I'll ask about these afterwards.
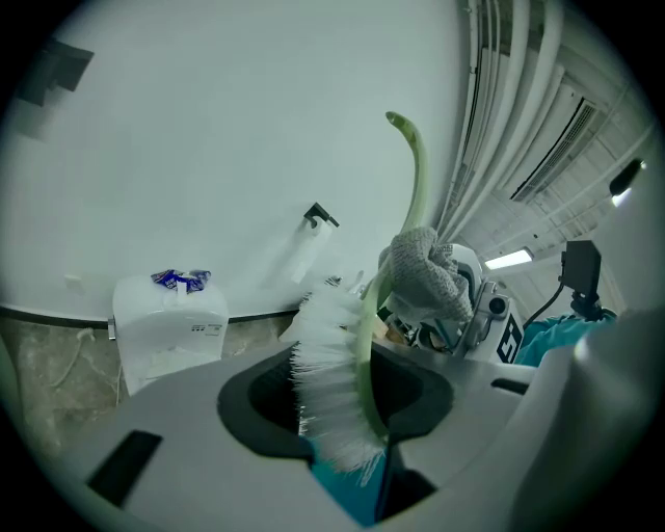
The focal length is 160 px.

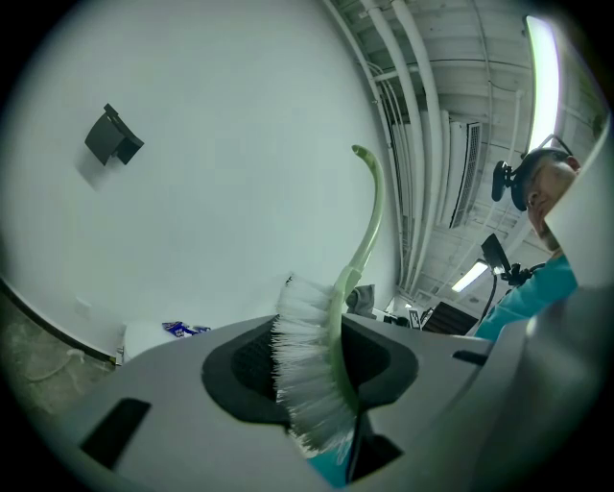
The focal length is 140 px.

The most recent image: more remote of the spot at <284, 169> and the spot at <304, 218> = the spot at <304, 218>
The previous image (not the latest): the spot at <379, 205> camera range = 1169 millimetres
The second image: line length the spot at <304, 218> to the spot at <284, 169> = 304 millimetres
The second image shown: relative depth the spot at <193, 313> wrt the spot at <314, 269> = -511 millimetres
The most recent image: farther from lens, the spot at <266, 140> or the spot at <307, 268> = the spot at <307, 268>
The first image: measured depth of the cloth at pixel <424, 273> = 71 millimetres
